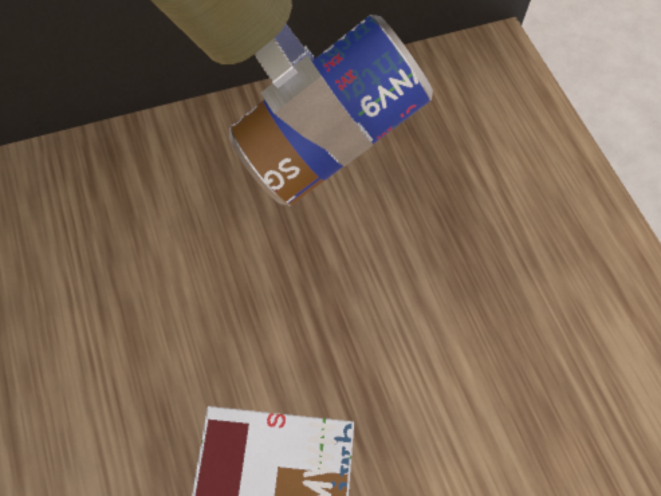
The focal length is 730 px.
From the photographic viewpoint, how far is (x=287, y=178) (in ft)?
1.51

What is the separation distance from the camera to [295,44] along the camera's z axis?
46.5cm

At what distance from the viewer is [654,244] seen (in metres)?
0.62

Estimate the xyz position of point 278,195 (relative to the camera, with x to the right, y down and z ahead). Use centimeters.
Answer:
(-3.4, -3.4, 46.7)

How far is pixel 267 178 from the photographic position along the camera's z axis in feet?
1.50

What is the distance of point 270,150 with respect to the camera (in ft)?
1.49

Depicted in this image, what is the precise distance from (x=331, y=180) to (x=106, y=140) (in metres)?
0.20

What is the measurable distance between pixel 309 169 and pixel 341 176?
7.14 inches

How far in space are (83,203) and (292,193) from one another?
0.776ft

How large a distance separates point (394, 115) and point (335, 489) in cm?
24.4

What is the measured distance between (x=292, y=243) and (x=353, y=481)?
0.20 m

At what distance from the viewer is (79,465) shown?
0.51m

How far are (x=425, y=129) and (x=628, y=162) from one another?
0.95 m

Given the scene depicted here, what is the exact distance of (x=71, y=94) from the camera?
622 millimetres

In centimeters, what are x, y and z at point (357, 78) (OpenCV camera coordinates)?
(1.6, -10.2, 44.3)

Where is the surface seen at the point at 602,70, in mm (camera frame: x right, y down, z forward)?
(586, -382, 1593)

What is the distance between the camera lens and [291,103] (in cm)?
35.3

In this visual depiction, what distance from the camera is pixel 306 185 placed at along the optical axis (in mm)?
472
